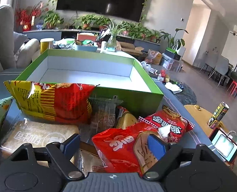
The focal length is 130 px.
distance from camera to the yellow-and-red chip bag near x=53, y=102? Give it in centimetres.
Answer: 14.3 cm.
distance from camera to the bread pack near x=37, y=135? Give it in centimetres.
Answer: 13.6 cm.
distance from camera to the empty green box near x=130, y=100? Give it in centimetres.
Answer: 21.3 cm.
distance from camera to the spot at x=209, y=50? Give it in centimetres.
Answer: 328.2 cm.
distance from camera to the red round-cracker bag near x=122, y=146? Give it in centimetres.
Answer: 10.7 cm.
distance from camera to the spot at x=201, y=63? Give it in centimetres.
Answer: 349.9 cm.
